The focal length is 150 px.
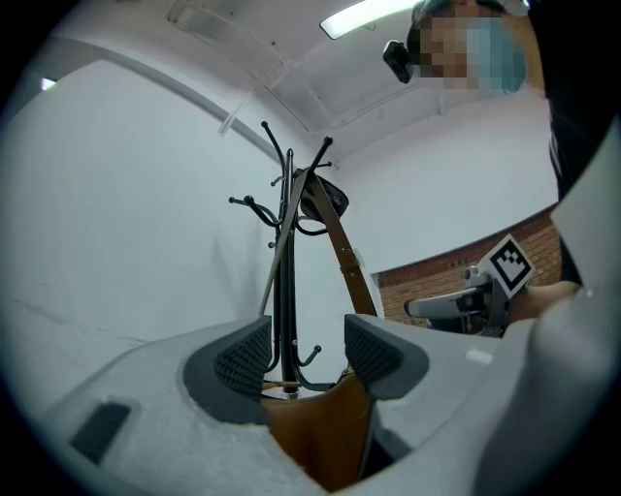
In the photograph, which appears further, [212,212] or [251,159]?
[251,159]

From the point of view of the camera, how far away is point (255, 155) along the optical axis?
2.674 feet

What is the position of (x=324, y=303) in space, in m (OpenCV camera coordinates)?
(0.087, 0.372, 0.905)

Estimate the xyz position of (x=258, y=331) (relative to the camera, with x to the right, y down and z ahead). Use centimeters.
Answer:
(-3.0, 4.9, 7.4)

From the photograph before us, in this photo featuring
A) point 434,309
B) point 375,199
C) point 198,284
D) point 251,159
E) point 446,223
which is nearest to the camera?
point 434,309

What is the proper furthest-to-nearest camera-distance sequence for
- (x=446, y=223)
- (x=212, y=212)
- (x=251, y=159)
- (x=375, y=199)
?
(x=375, y=199) → (x=446, y=223) → (x=251, y=159) → (x=212, y=212)

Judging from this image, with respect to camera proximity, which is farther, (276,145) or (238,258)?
(238,258)

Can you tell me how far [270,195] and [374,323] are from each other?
86.8 centimetres

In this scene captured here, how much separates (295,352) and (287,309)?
0.09m

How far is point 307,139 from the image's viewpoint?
5.041ft

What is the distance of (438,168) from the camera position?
3.887 ft

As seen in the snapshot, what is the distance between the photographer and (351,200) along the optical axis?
5.902 ft

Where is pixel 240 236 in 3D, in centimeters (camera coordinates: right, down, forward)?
(-30.3, -4.0, 58.9)

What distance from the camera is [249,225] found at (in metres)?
0.65

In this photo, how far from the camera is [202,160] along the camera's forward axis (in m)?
0.52

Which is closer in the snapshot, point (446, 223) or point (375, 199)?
point (446, 223)

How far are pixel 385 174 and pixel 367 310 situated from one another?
1.86 m

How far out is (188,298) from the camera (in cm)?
36.4

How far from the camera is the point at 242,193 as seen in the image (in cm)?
66.0

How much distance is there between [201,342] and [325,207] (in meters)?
0.31

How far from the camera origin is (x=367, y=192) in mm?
1691

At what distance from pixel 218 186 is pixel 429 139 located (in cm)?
228.4

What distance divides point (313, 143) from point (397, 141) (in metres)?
1.15
